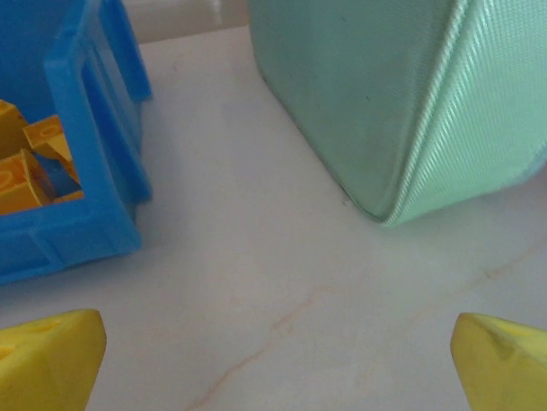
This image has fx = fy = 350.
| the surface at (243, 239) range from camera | 22 cm |
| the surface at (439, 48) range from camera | 12 cm |
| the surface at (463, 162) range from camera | 17 cm |
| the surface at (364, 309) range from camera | 18 cm |
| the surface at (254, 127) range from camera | 29 cm |
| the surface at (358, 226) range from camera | 22 cm |
